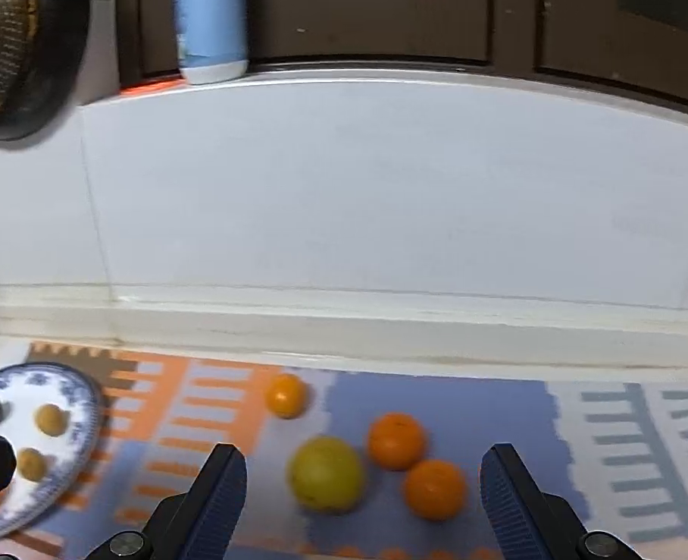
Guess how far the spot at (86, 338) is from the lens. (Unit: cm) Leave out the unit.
46.3
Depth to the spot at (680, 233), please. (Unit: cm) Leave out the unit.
35.5
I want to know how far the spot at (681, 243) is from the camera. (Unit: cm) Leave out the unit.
35.9
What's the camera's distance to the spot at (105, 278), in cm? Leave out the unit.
44.7
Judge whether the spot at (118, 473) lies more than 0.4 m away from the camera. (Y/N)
N
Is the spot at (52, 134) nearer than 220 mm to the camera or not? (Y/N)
N
